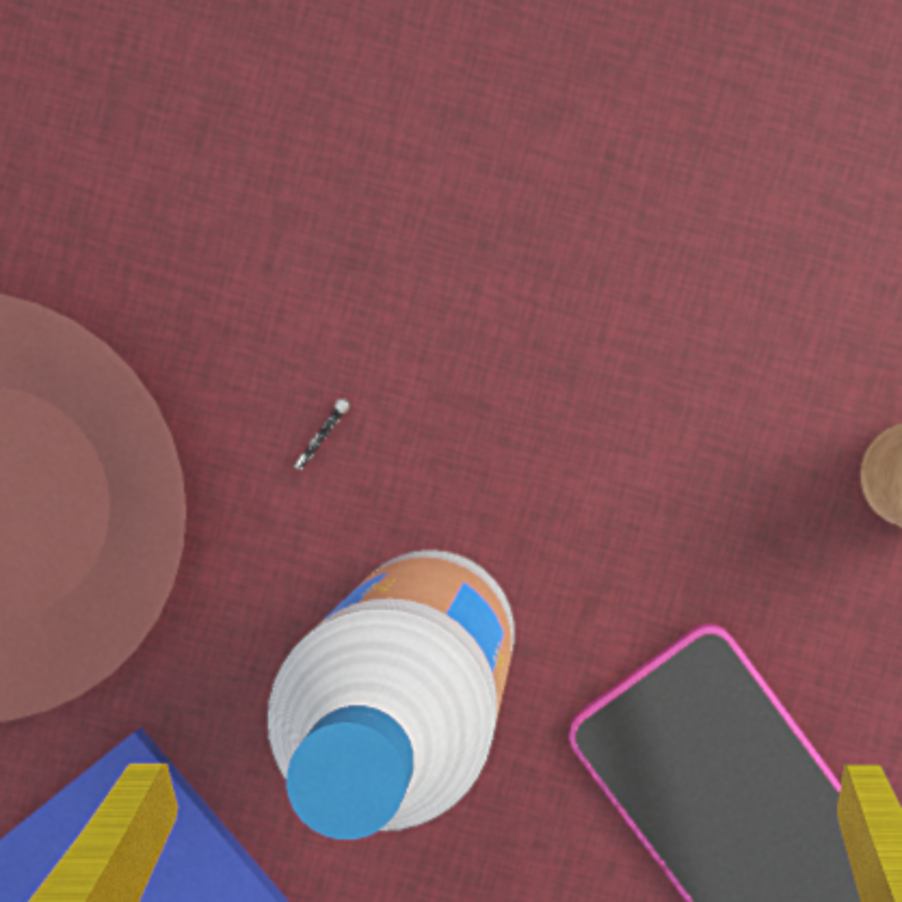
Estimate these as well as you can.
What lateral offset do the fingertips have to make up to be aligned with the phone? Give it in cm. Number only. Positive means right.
+7.0
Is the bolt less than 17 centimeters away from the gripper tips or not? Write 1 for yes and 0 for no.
0
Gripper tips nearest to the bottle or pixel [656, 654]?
bottle
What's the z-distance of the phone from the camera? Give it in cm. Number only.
37.8
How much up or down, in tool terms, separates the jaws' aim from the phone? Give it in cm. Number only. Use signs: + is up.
-20.4
